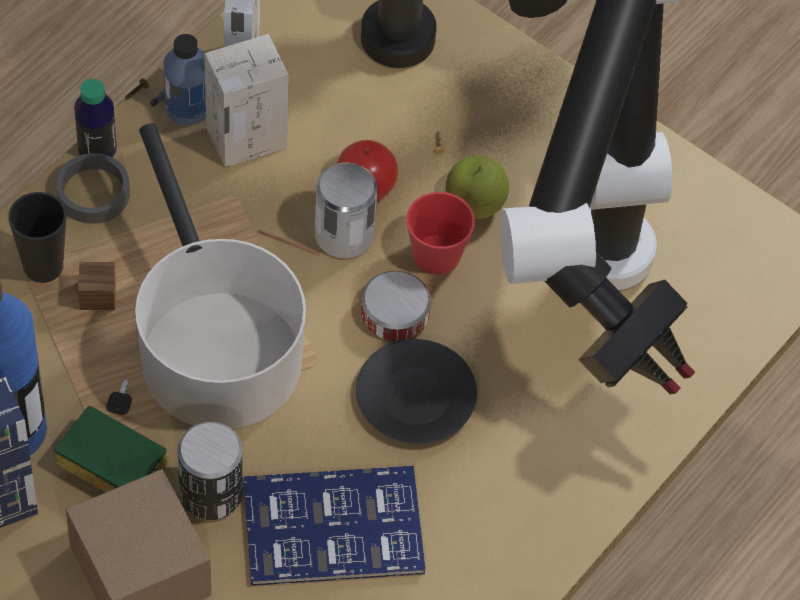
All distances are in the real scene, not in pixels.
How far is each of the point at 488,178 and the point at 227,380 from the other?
0.454 metres

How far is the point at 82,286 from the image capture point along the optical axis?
321.4 centimetres

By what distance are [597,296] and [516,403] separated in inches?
11.76

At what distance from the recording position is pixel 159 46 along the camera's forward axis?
4.638m

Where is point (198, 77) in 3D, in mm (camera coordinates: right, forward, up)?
(-253, 3328, 279)

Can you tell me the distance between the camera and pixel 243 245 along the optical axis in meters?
3.174

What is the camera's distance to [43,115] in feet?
14.917

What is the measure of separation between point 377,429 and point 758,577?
1.172 metres

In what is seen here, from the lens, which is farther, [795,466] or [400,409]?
[795,466]

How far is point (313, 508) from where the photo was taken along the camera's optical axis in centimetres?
310.2

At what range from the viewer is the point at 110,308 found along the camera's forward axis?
324.5cm

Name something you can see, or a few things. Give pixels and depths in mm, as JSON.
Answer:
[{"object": "can", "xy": [395, 305], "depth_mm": 3231}]

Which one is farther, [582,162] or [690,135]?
[690,135]

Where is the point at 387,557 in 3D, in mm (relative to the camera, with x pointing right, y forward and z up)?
(-14, 3073, -298)

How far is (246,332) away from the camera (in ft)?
10.613

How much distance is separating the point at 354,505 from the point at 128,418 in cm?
29.4

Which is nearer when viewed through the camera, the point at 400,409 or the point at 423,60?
the point at 400,409

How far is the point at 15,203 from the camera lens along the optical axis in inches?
125.66
